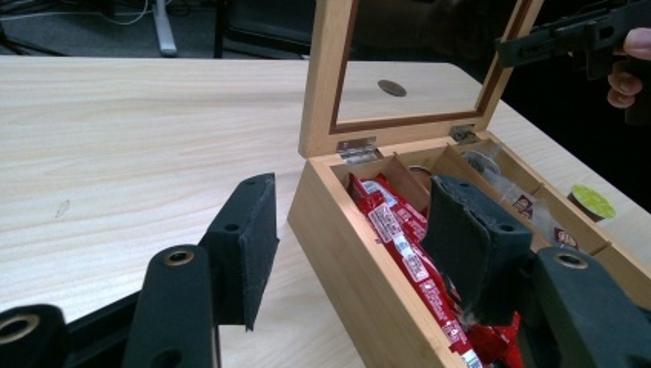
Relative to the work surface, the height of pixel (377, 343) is 2.9cm.
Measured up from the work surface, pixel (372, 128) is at 8.8cm.
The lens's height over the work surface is 23.1cm.
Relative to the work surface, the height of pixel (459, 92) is 10.7cm.
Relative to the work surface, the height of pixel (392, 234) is 7.5cm.
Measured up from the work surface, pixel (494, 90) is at 11.4cm.
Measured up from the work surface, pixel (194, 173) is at 0.0cm.
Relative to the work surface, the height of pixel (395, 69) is 12.8cm.
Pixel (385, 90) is 11.3cm above the work surface.
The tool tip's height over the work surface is 15.1cm.
